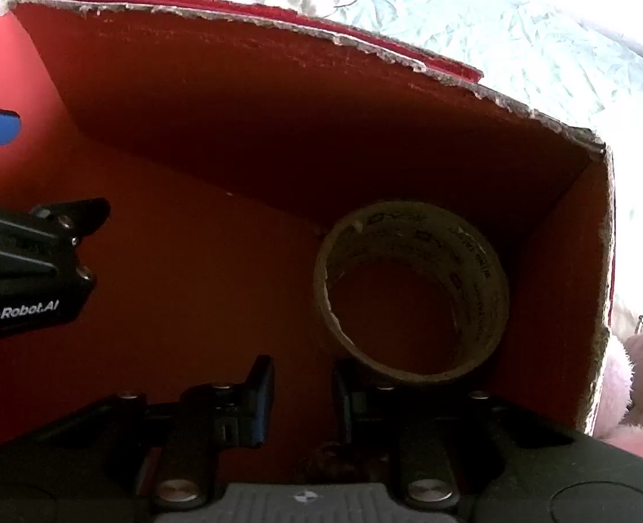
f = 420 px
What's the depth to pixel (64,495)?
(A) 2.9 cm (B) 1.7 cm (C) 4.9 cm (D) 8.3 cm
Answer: (C) 4.9 cm
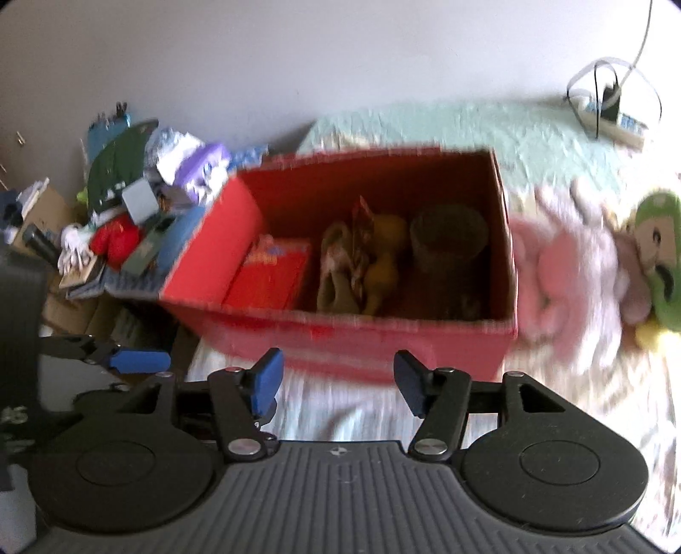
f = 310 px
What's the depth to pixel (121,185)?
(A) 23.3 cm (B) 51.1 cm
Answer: (B) 51.1 cm
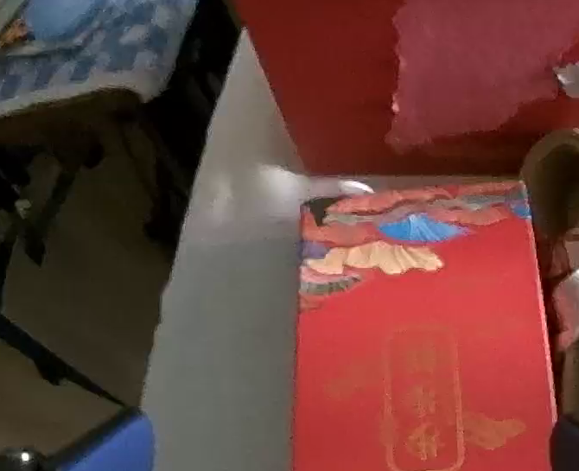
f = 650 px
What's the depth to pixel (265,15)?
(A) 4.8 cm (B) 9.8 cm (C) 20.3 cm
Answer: (C) 20.3 cm
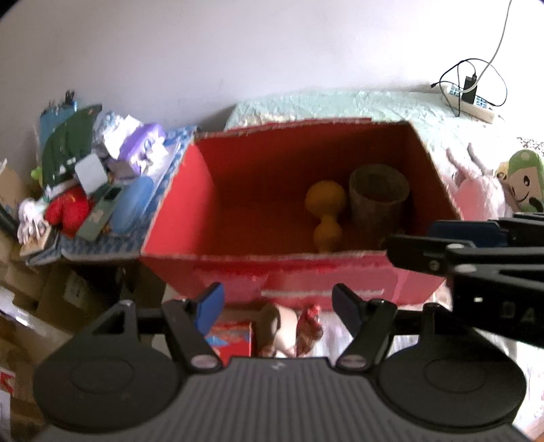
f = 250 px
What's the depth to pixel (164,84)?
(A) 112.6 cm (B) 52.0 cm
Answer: (B) 52.0 cm
